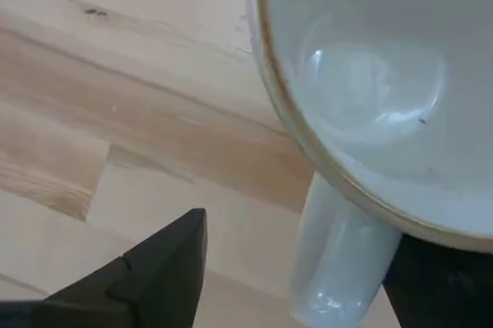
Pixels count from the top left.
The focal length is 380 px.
(1) Tell the distance of the fingers tips to the handle.
Solution: Around 3.1 cm, I'd say.
